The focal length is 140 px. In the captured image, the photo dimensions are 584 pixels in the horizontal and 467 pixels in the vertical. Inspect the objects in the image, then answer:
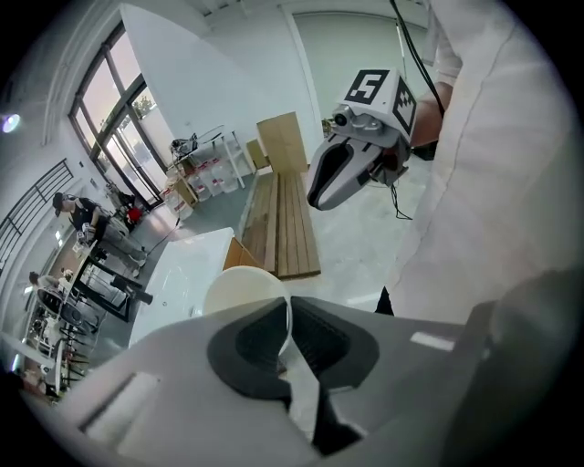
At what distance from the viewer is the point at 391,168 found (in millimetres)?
149

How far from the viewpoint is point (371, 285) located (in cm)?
90.6

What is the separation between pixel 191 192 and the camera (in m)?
1.953

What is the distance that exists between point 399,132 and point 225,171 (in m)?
2.075

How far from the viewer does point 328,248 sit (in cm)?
121.5

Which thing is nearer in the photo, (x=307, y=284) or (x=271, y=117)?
(x=307, y=284)

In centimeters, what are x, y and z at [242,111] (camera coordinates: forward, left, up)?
(163.2, 72.5, 182.2)

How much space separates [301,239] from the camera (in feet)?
4.070

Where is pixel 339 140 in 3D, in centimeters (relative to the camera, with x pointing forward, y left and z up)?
(17.4, -7.3, 13.5)

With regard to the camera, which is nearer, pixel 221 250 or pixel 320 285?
pixel 221 250

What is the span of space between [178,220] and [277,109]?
7.267 feet

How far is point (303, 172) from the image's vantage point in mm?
2325

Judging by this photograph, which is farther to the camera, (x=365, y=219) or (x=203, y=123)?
(x=203, y=123)

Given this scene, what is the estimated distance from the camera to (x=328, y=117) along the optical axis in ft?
5.671

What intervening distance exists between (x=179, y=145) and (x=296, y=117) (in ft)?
5.650

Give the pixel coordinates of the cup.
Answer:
(240, 286)

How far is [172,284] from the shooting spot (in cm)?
42.2

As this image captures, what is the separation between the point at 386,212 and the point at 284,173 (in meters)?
1.688
